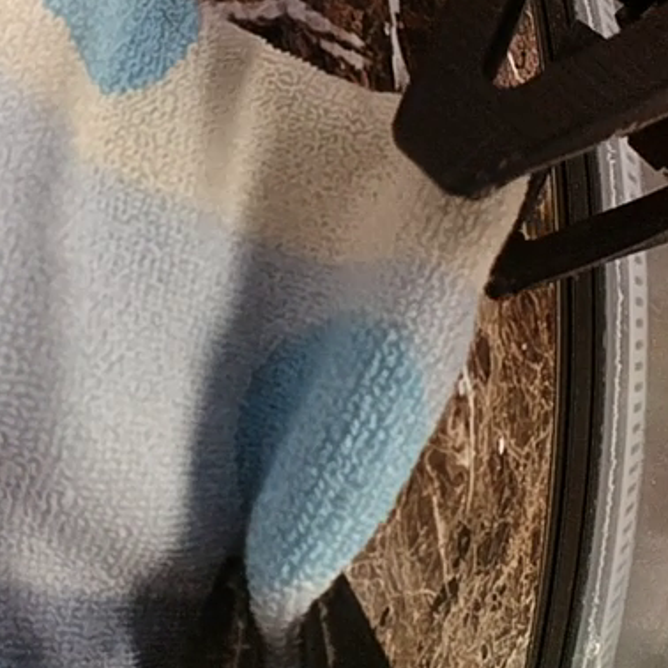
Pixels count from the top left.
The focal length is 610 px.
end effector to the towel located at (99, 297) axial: 0.7 centimetres
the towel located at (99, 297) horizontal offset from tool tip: 2.5 centimetres left
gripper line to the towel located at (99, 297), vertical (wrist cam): 5.0 centimetres up
